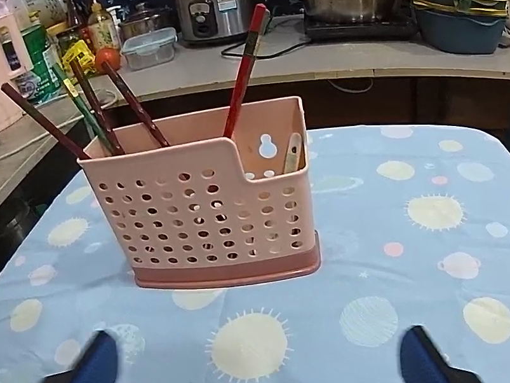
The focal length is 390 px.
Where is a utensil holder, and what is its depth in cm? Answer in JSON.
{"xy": [202, 212], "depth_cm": 31.4}
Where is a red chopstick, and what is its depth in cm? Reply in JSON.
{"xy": [259, 16], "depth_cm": 24.6}
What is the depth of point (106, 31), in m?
1.042
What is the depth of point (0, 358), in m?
0.327
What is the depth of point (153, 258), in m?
0.359
